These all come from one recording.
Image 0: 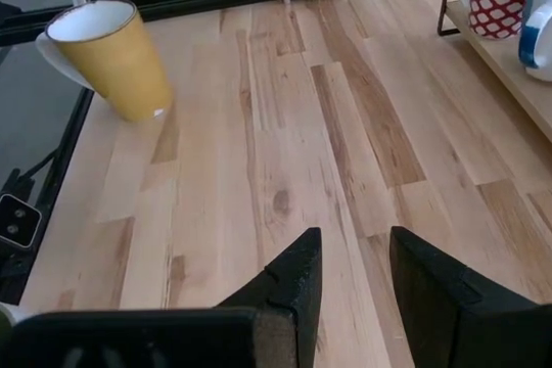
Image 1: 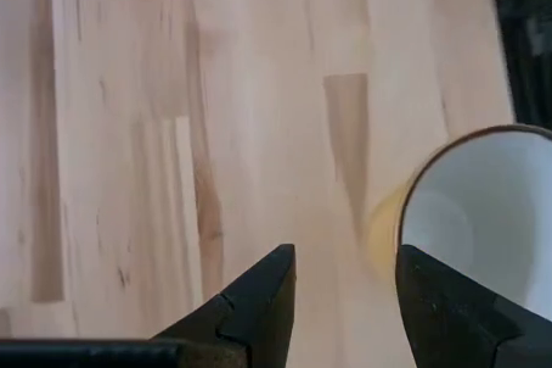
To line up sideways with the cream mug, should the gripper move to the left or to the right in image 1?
right

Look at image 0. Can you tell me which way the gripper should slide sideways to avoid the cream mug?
right

